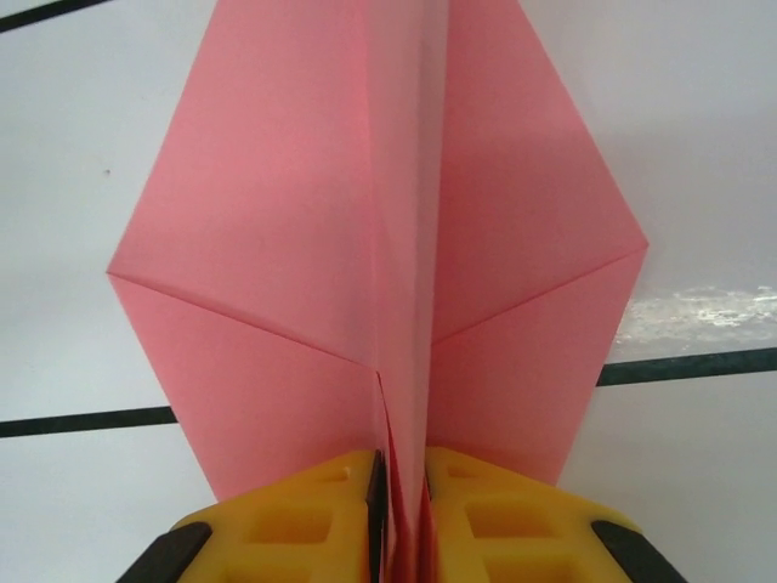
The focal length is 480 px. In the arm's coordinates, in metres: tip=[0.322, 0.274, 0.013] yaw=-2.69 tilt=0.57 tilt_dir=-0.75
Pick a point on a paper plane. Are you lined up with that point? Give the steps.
Paper plane: at (304, 243)
Where the gripper would land: (398, 473)
Gap right in the picture ≈ -0.020 m
Gap up in the picture ≈ 0.046 m
Picture right, in the arm's axes = (cos(yaw), sin(yaw)) = (cos(-2.69), sin(-2.69)) = (-0.900, -0.436)
Picture up, in the arm's axes = (-sin(yaw), cos(yaw)) = (0.436, -0.900)
Move = gap right * picture right + gap up * picture up = -0.020 * (-0.900, -0.436) + 0.046 * (0.436, -0.900) = (0.038, -0.033) m
New position = tip + move = (0.322, 0.274) + (0.038, -0.033) = (0.360, 0.241) m
Length of the move = sqrt(0.038^2 + (-0.033)^2) = 0.050 m
Lined up (within 0.02 m)? 0.050 >= 0.02, so no
